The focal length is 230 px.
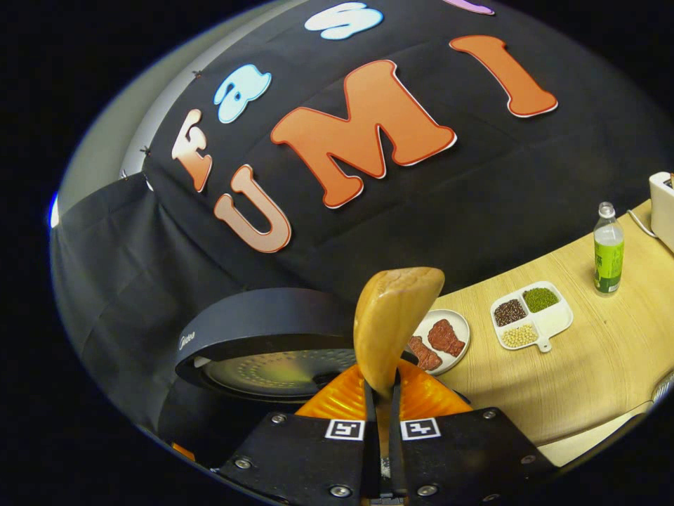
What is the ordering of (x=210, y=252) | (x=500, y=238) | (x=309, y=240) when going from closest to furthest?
(x=500, y=238)
(x=309, y=240)
(x=210, y=252)

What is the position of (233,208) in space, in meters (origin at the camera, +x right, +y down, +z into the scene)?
(-0.383, -0.181, 0.743)

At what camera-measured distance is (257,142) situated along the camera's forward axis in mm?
559

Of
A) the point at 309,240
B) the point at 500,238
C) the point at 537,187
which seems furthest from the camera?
the point at 309,240

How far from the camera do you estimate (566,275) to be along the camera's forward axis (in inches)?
12.09

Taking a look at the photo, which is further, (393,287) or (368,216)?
(368,216)

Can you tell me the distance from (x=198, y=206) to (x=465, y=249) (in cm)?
100.3

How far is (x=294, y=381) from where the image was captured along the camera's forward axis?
8.88 inches

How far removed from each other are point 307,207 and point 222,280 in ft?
2.423

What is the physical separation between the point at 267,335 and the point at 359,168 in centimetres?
49.2

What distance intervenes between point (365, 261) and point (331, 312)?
0.540 m

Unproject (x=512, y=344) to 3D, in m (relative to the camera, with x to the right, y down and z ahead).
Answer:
(0.321, 0.199, 0.294)

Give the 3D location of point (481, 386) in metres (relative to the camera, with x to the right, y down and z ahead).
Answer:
(0.247, 0.279, 0.272)

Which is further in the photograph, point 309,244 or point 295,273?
point 295,273

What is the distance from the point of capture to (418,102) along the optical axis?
0.365 m

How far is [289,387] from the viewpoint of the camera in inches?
9.28

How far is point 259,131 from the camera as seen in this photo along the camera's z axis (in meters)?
0.535

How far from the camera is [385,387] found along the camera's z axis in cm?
9.4

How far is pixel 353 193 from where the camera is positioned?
0.550m

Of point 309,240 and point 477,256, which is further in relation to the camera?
point 309,240

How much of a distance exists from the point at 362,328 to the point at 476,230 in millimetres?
530

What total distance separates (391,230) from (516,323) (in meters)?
0.402

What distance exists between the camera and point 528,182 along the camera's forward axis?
36.1 centimetres
